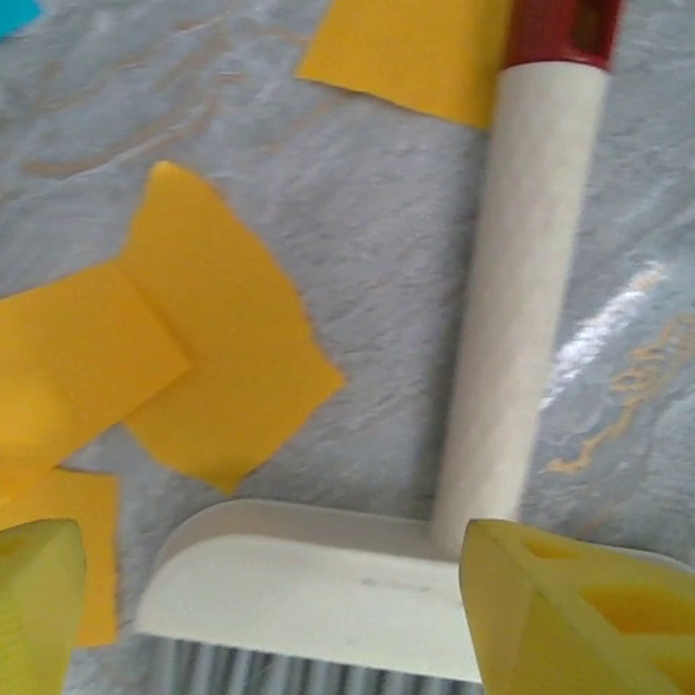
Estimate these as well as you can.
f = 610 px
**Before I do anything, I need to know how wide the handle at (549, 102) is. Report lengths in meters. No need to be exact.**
It's about 0.02 meters across.

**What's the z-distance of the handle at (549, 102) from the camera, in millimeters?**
Looks like 133 millimeters.

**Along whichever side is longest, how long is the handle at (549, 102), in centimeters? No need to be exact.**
I'd say 12 centimeters.

